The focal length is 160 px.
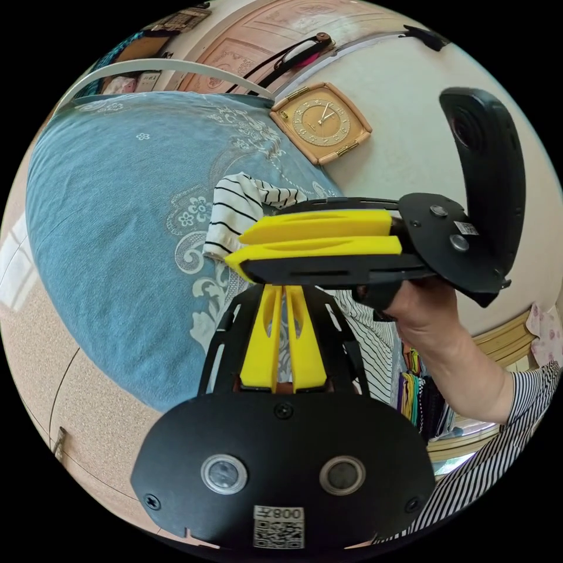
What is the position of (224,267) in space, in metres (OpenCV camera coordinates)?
(-0.076, -0.025, 0.200)

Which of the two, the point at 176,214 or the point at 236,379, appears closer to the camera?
the point at 236,379

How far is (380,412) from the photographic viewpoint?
0.044m

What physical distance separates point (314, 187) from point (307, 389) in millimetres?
644

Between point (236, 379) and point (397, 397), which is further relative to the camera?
point (397, 397)

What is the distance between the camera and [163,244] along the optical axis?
150 millimetres

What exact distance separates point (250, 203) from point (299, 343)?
0.774ft

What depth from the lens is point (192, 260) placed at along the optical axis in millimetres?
172

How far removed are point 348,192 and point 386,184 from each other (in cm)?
23.4

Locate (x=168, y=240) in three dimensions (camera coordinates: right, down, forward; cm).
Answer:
(-13.0, -5.3, 15.5)

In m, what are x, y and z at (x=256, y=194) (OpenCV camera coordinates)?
(-0.046, -0.155, 0.249)

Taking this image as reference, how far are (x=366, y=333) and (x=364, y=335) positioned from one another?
23 millimetres

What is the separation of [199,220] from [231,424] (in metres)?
0.222

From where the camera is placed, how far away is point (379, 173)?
690 mm

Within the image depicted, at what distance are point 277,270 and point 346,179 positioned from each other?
99.6 centimetres

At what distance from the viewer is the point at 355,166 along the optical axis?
2.334 feet

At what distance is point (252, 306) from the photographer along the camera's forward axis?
0.314ft

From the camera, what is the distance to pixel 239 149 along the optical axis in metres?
0.303

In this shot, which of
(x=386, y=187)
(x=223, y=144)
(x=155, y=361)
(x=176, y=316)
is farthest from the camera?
(x=386, y=187)

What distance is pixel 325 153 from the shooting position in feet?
2.045

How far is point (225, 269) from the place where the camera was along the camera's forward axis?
0.201 m

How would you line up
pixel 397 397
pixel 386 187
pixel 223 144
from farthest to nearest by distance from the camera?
pixel 386 187 → pixel 397 397 → pixel 223 144

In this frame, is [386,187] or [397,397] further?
[386,187]
